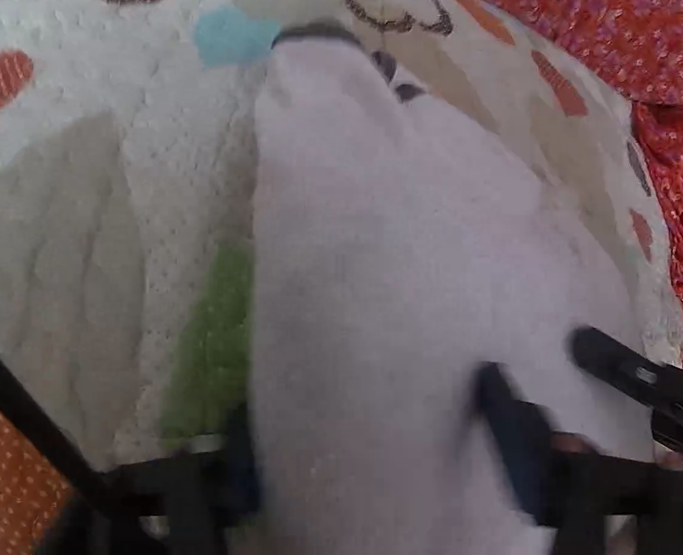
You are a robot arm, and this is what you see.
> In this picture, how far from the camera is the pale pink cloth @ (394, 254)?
12.6 cm
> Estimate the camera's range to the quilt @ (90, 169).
11.9 cm
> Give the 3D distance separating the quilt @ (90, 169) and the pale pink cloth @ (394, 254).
12.4 cm
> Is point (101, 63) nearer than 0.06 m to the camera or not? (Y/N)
N
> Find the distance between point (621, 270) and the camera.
26.5 cm
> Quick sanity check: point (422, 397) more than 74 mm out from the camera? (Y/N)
Y
